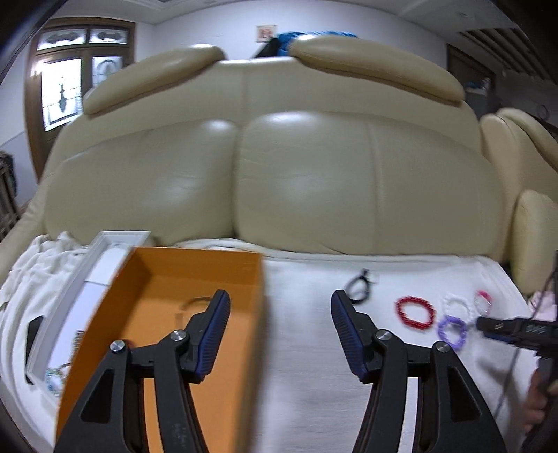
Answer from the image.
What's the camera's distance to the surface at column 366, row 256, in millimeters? Maybe 339 millimeters.
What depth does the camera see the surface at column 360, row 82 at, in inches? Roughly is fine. About 15 inches.
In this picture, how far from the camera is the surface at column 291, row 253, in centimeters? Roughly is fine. 35 centimeters.
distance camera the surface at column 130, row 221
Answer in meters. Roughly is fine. 0.35 meters from the camera.
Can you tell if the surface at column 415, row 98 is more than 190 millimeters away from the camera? Yes.
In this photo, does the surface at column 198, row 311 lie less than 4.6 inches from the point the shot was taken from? No.
